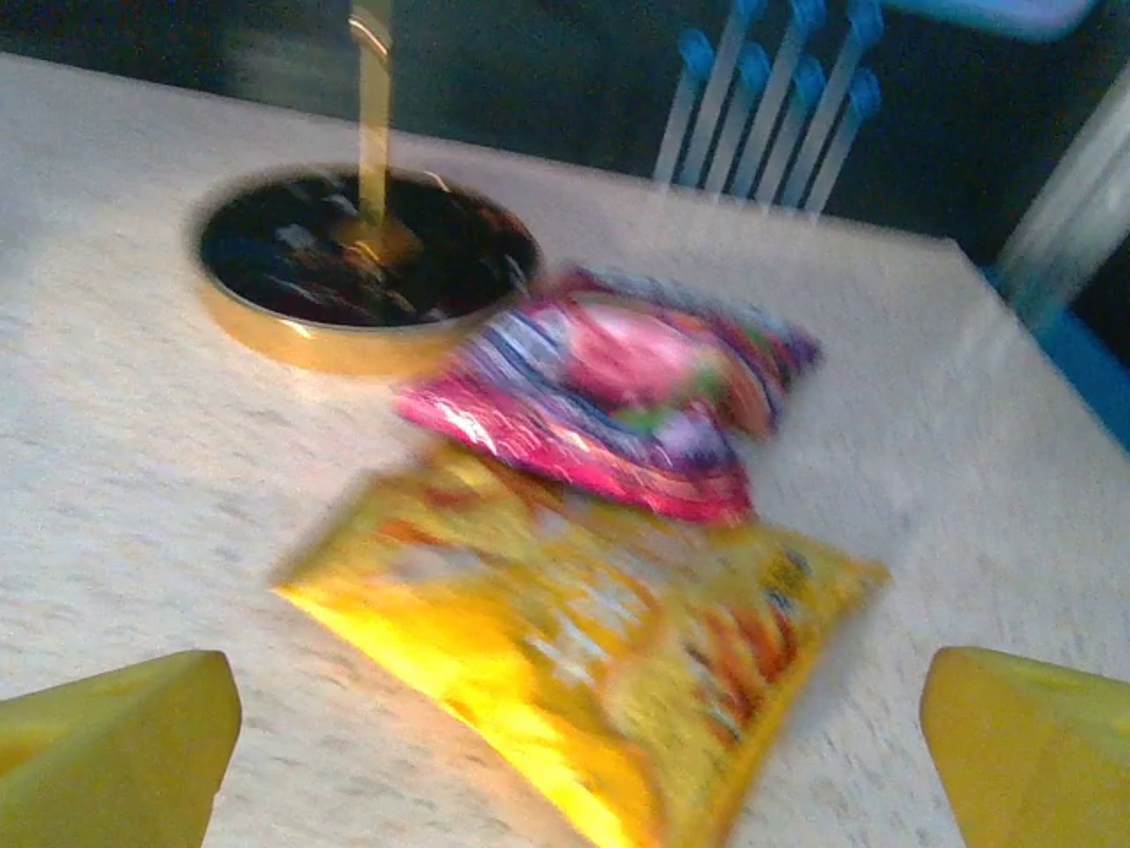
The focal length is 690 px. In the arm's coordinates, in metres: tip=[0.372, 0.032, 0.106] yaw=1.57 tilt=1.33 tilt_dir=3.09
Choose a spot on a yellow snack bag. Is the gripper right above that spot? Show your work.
Yellow snack bag: pixel (601, 663)
Spot straight below the gripper: below the picture
Offset right in the picture ≈ 0.020 m
Offset up in the picture ≈ 0.046 m
Picture right, in the arm's axes = (cos(yaw), sin(yaw)) = (cos(1.57), sin(1.57)) = (0.001, 1.000)
Picture up, in the arm's axes = (-sin(yaw), cos(yaw)) = (-1.000, 0.001)
Move = offset right × picture right + offset up × picture up = 0.020 × (0.001, 1.000) + 0.046 × (-1.000, 0.001) = (-0.046, 0.020) m
Goal = tip + move = (0.372, 0.032) + (-0.046, 0.020) = (0.326, 0.052) m
Length of the move = √((-0.046)² + 0.020²) = 0.050 m
Lined up (within 0.02 m)? 0.050 ≥ 0.02, so no
